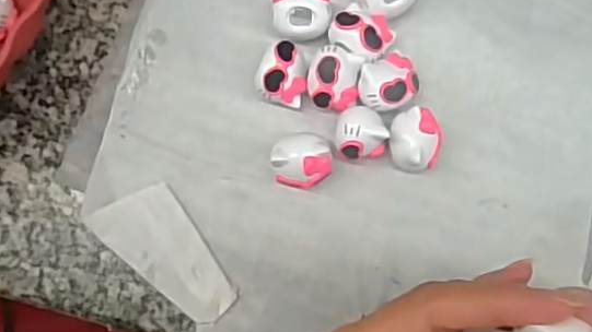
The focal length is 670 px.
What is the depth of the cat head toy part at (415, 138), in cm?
28.0
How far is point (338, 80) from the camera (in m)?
0.272
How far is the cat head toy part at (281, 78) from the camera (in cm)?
28.5
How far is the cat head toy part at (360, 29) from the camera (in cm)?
28.5
